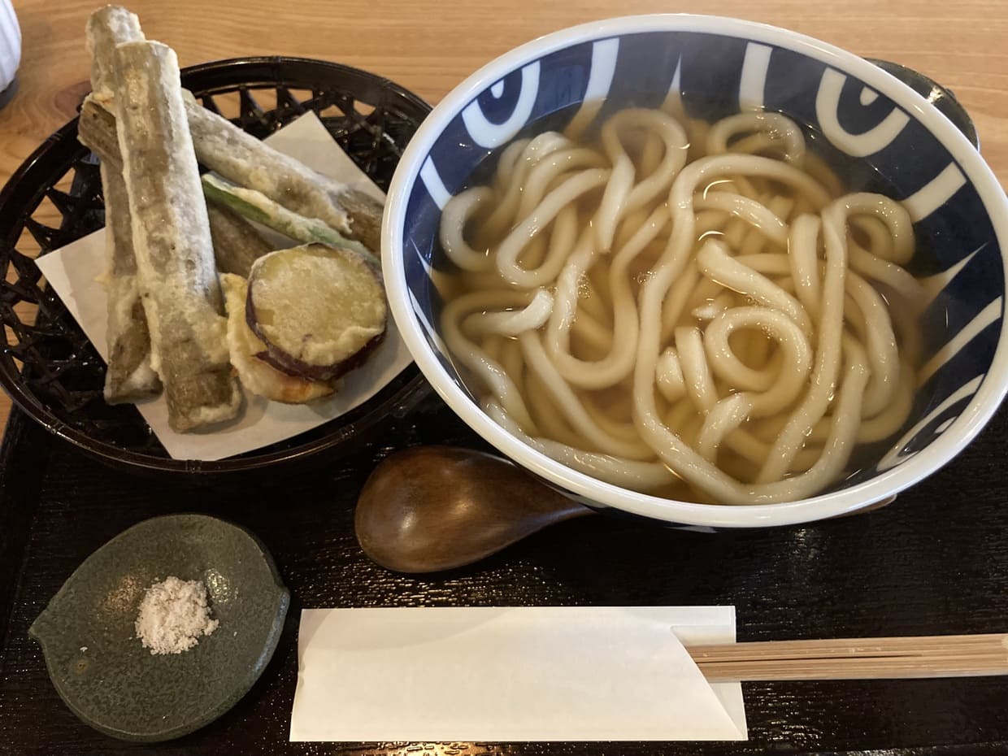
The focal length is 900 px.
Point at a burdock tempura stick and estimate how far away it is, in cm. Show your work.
Location: (171, 238)
Edge pixels: (137, 45), (204, 423)
Size in the image = √((204 - 137)² + (423 - 45)²) = 384 px
Actual size ≈ 13.5 cm
Distance = focal length × actual size / size in the image = 900 × 13.5 / 384 = 31.6 cm
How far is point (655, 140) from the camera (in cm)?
31.5
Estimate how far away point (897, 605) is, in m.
0.285
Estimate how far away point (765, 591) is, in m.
0.286
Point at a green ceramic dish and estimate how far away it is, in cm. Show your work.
Location: (131, 667)
Edge pixels: (58, 692), (272, 561)
Size in the image = √((272 - 58)² + (692 - 561)²) = 251 px
Actual size ≈ 7.8 cm
Distance = focal length × actual size / size in the image = 900 × 7.8 / 251 = 28.0 cm
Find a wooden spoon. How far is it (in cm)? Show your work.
Location: (458, 507)
Edge pixels: (358, 511), (894, 495)
Size in the image = √((894 - 358)² + (511 - 495)²) = 536 px
Actual size ≈ 16.9 cm
Distance = focal length × actual size / size in the image = 900 × 16.9 / 536 = 28.4 cm
